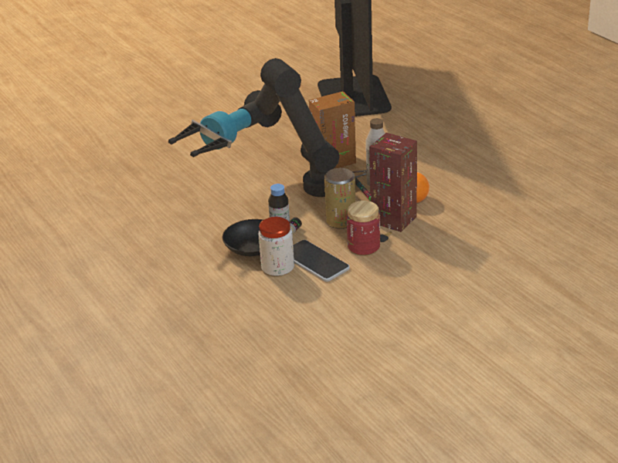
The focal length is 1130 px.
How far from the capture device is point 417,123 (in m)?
2.89

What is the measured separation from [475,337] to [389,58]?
126.8 cm

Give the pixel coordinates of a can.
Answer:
(338,196)

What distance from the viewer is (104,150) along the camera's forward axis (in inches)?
112.06

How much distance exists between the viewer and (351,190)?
245.3 centimetres

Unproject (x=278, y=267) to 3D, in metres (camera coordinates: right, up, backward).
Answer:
(-0.063, -0.074, -2.344)

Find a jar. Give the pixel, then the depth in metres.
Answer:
(363, 228), 2.367 metres

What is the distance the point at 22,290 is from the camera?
2.36 metres

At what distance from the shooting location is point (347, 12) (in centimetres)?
286.4

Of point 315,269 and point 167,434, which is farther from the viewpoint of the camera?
point 315,269

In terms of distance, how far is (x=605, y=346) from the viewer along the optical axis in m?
2.13

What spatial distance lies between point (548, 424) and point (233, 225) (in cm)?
85.1

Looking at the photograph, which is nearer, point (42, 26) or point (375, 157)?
point (375, 157)

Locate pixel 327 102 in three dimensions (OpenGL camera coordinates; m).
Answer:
(0.042, 0.303, -2.648)

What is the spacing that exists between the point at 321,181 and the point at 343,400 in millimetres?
707

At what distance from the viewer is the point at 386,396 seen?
6.692ft

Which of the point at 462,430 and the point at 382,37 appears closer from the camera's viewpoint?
the point at 462,430

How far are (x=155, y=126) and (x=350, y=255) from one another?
0.79m

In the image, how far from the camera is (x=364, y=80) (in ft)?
9.18
